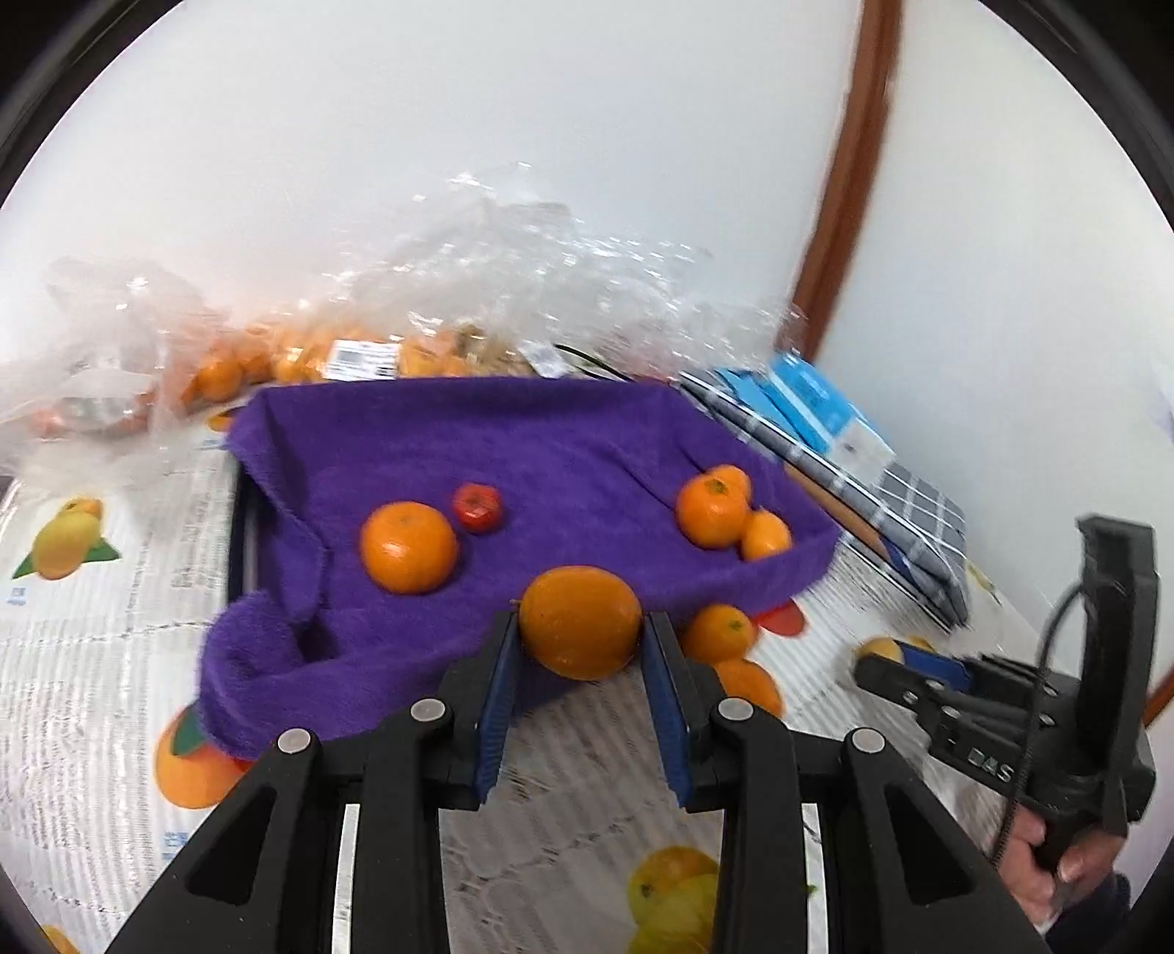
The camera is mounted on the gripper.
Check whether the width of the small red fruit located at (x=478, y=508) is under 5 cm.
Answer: Yep
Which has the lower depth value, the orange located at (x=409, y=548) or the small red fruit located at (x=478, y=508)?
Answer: orange
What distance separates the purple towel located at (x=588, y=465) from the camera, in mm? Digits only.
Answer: 304
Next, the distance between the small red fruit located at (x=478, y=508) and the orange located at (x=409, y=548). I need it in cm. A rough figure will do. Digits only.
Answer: 5
